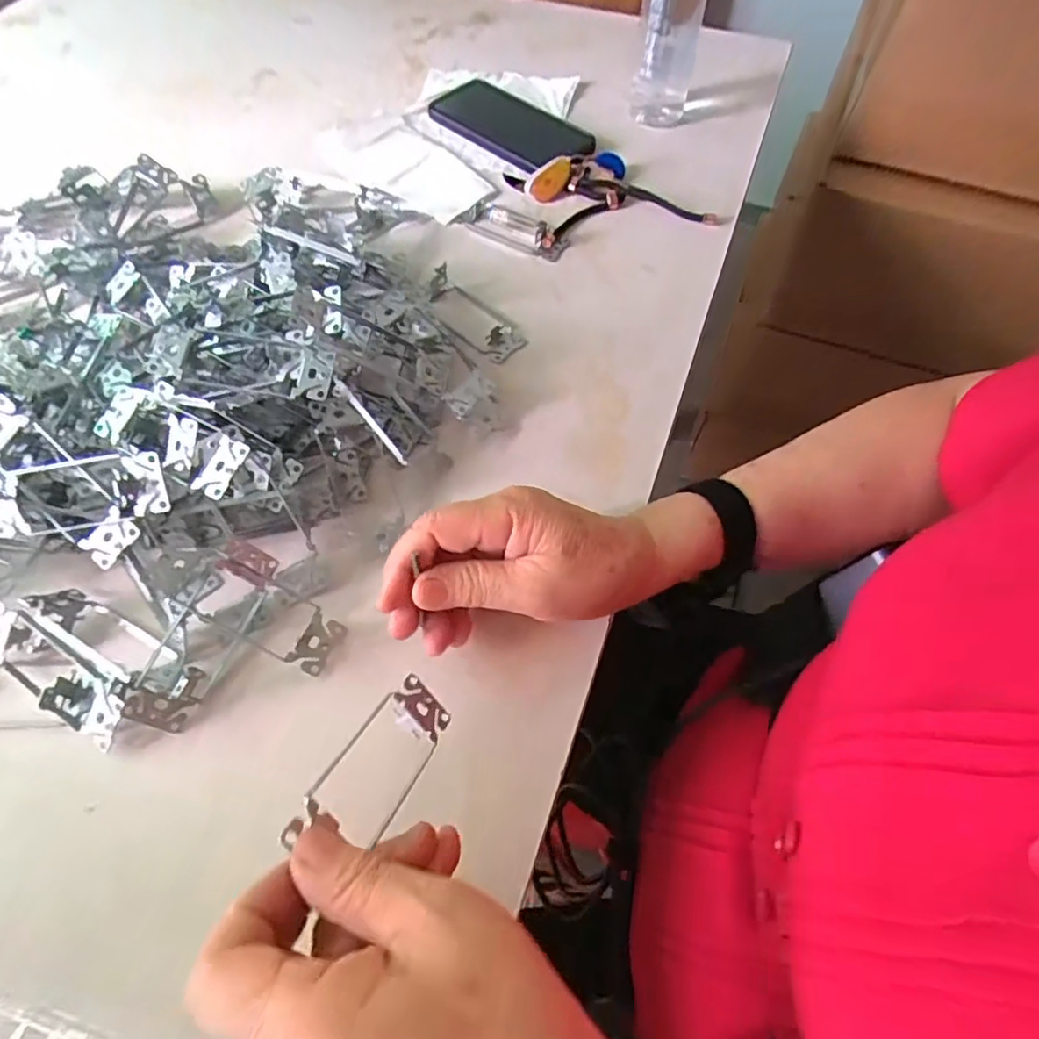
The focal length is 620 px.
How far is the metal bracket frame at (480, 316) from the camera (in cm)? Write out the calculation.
Endpoints: (432, 273), (522, 349)
Actual span ≈ 9.2 cm
Span in pixels = √((522 - 432)² + (349 - 273)²) = 118 px
Depth = focal length · actual span / span in pixels = 620 · 9.2 / 118 = 48.3 cm
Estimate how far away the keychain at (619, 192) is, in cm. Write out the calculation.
Endpoints: (551, 236), (721, 218)
Actual span ≈ 15.5 cm
Span in pixels = √((721 - 551)² + (236 - 218)²) = 171 px
Depth = focal length · actual span / span in pixels = 620 · 15.5 / 171 = 56.2 cm
